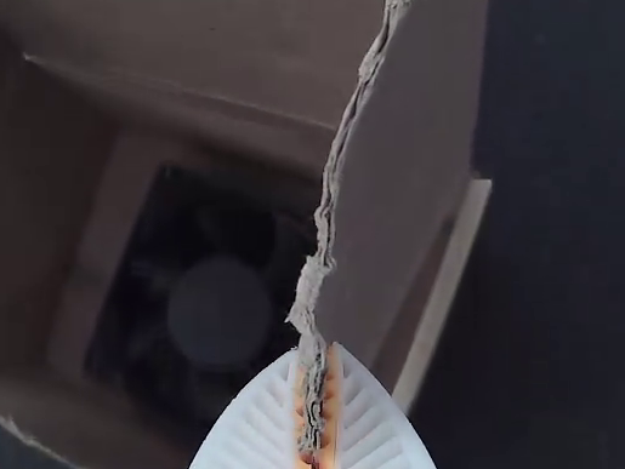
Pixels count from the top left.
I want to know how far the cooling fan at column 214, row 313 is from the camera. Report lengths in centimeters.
Depth: 26.3 centimeters.

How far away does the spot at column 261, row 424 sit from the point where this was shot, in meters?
The camera is 0.120 meters from the spot at column 261, row 424.

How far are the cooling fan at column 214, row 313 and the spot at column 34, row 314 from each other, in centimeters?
I'd say 9.0 centimeters.

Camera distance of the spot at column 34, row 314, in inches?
About 11.1 inches from the camera.

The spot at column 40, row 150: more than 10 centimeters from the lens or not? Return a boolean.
True

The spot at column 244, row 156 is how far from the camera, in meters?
Looks like 0.268 meters.

